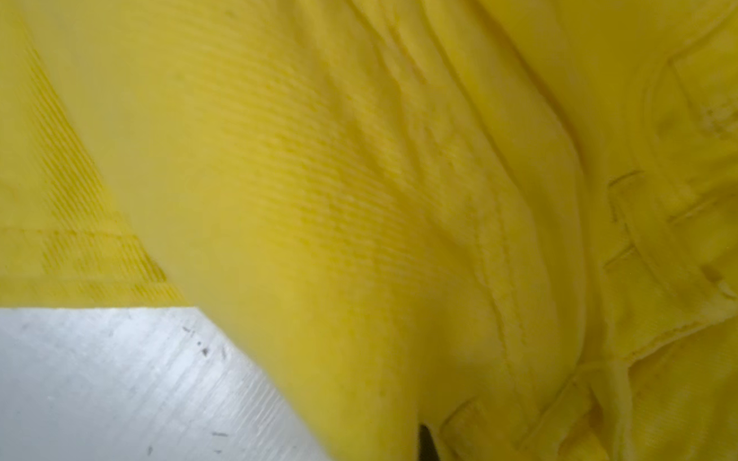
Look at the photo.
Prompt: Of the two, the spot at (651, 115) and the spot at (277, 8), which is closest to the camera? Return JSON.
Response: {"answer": "spot at (277, 8)"}

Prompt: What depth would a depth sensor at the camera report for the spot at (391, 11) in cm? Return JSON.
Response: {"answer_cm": 9.9}

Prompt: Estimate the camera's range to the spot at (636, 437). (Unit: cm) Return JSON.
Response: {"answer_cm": 12.0}

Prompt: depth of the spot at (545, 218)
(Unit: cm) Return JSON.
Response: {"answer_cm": 11.4}

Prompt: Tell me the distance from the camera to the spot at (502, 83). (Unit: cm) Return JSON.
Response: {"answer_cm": 10.7}

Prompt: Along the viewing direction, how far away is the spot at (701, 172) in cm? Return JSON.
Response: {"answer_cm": 11.6}

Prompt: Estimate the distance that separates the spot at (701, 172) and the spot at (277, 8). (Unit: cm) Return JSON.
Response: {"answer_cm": 13.4}

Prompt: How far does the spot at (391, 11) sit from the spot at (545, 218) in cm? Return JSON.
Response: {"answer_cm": 7.2}

